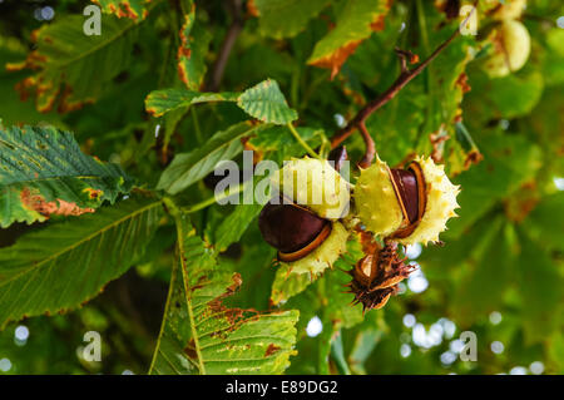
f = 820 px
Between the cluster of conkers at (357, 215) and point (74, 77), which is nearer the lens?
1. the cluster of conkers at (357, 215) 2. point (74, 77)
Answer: 1
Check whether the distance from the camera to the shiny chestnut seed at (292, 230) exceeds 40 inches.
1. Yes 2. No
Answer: 2
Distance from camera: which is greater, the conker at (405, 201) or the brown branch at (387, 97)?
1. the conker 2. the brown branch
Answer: 2
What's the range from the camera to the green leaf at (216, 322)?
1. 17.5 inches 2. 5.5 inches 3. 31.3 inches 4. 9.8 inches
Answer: 1
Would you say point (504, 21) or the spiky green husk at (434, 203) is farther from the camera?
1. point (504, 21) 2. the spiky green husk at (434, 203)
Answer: 1
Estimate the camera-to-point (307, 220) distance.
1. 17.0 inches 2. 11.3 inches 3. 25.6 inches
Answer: 1
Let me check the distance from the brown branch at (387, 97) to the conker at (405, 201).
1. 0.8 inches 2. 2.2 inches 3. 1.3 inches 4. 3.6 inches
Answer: 4
